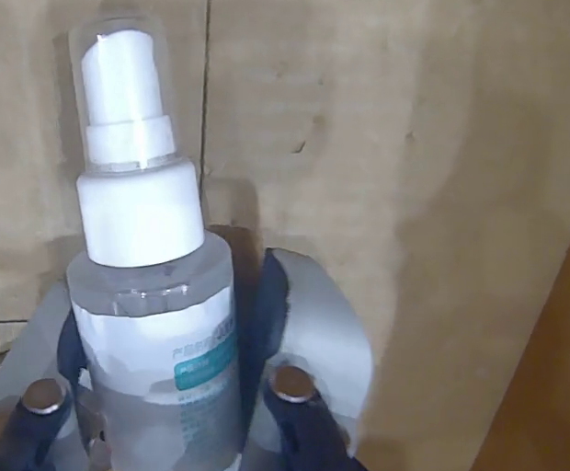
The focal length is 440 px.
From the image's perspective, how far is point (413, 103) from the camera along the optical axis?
4.85 inches

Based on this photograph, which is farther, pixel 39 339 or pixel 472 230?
pixel 472 230

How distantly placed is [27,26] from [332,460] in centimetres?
10.8

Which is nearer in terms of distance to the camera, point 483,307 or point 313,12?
point 313,12

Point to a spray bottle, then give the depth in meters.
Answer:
(153, 372), 0.090 meters

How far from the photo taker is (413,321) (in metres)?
0.148

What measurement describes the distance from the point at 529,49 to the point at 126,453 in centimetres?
14.1

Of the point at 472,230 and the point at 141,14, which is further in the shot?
the point at 472,230

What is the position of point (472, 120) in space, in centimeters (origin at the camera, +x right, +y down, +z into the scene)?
(4.6, -2.9, 12.9)

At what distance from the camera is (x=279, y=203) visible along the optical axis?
0.402 feet

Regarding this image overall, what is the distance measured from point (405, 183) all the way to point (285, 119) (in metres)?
0.038

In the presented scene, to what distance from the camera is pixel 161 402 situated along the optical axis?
9.3 centimetres

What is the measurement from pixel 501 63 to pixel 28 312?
140mm

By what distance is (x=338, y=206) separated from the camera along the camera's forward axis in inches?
5.02

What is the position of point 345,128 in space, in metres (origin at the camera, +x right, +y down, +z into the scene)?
(0.014, -0.026, 0.120)

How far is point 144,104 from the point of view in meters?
0.087

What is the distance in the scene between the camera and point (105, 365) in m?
0.091

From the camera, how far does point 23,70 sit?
0.094 metres
